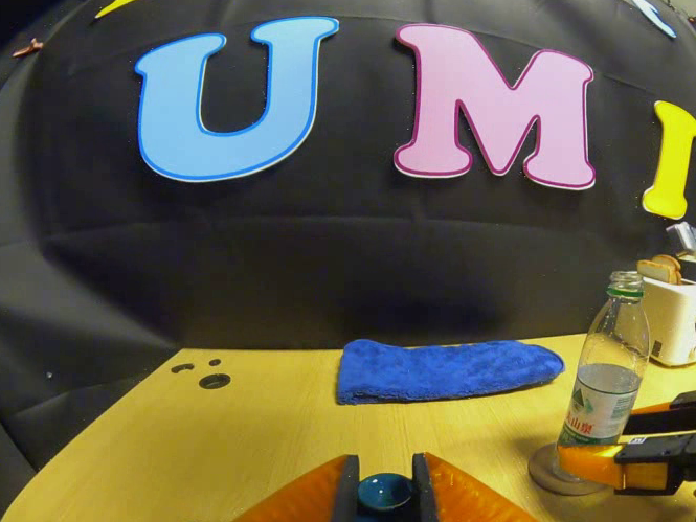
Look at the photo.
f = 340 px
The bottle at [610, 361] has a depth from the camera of 0.18 metres.
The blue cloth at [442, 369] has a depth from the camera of 0.49 metres.
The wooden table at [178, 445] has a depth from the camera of 0.31 metres.
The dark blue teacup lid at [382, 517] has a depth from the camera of 0.09 metres.
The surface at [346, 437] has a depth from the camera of 0.34 metres.
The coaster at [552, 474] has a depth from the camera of 0.21 metres.
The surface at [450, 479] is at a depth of 0.10 metres.
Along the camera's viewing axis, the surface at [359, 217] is 0.51 metres out.
